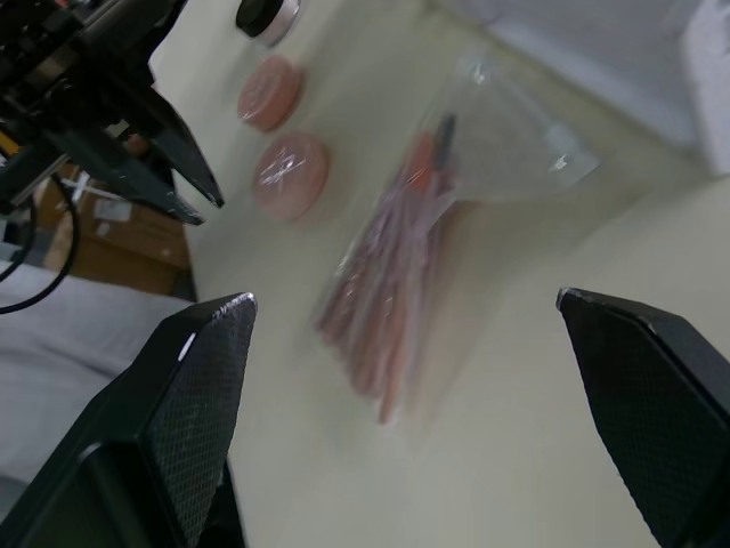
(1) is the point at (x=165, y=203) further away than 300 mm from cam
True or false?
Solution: false
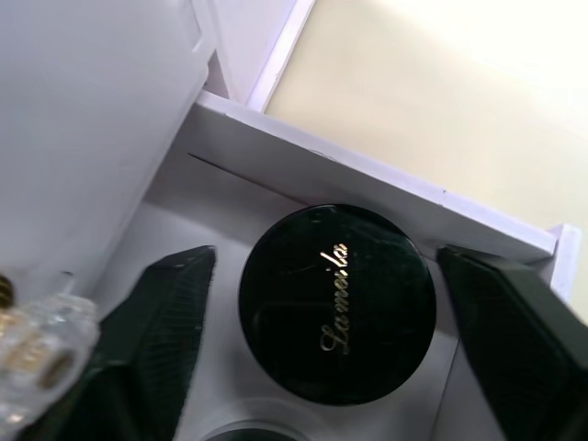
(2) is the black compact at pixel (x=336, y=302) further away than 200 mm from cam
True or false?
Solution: false
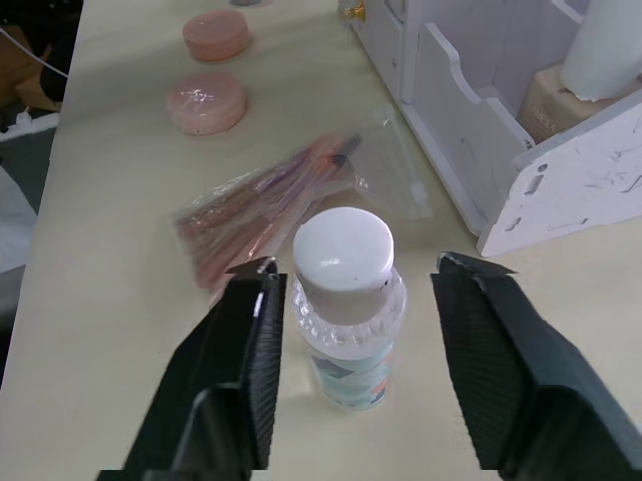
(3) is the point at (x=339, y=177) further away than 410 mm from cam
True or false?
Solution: false
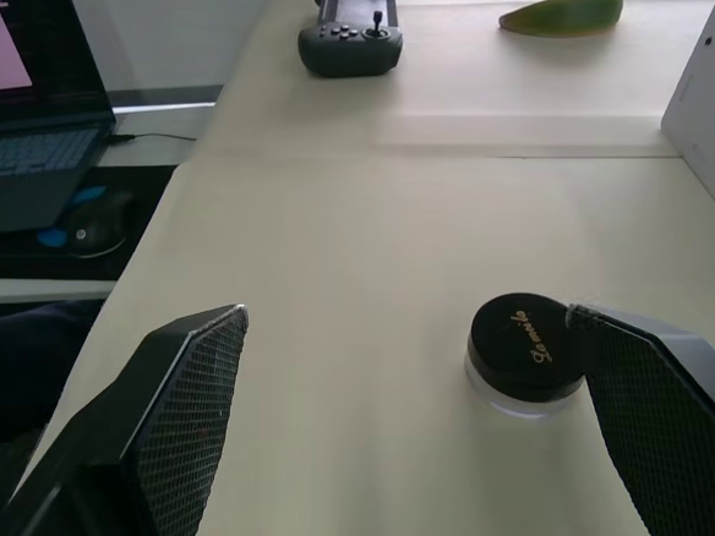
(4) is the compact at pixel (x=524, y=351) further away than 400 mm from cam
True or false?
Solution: false
